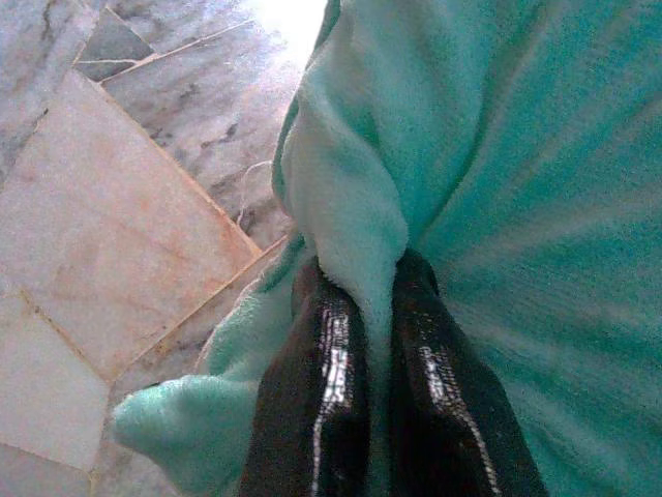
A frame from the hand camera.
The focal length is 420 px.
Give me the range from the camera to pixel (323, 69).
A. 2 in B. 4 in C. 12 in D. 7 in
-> B
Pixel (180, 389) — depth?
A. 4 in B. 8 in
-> A
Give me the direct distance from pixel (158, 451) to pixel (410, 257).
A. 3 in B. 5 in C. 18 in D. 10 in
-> A
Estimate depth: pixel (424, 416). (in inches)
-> 2 in
